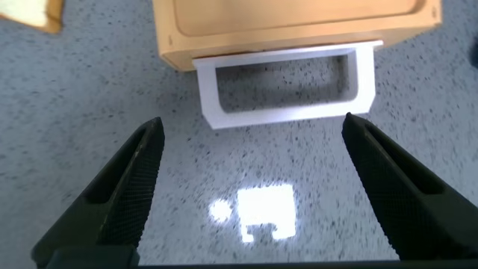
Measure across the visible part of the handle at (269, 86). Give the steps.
True size ≈ 14.4 cm
Edge pixels: (200, 94), (374, 76)
Apparent size = √((374 - 200)² + (94 - 76)²) = 175 px
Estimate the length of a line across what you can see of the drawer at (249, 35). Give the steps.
True size ≈ 19.1 cm
Edge pixels: (157, 35), (414, 35)
Apparent size = 414 - 157 = 257 px
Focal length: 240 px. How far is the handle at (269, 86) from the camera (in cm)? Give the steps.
Distance from the camera = focal length · true size / apparent size = 240 · 14.4 / 175 = 19.7 cm
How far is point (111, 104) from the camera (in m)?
0.237
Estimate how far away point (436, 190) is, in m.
0.074
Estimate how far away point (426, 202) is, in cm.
6.9
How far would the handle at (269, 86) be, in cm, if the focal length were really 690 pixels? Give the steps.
Distance from the camera = focal length · true size / apparent size = 690 · 14.4 / 175 = 56.8 cm
